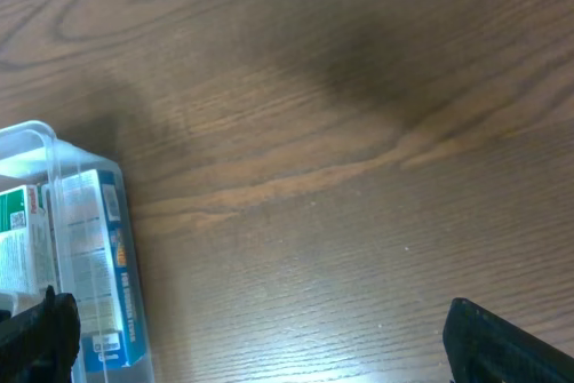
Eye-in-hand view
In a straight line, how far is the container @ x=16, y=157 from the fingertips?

The fingertips are 26.1 centimetres from the container @ x=16, y=157.

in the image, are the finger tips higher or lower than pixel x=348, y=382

The finger tips are higher in the image.

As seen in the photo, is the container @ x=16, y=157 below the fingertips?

No.

